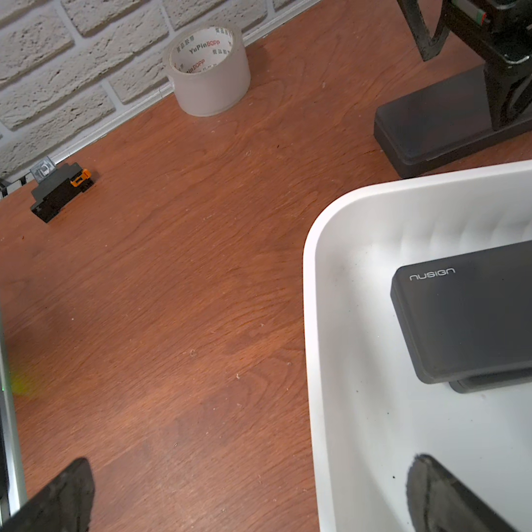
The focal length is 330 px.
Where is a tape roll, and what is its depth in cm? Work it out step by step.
Pixel: (222, 88)
Edges: (196, 30), (222, 111)
Size in pixels = √((222 - 196)² + (111 - 30)²) = 85 px
Real size ≈ 10.5 cm
Distance from the camera = focal length × real size / size in pixels = 330 × 10.5 / 85 = 40.8 cm
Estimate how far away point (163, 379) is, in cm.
28.2
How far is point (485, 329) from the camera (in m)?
0.194
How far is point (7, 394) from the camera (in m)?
0.306
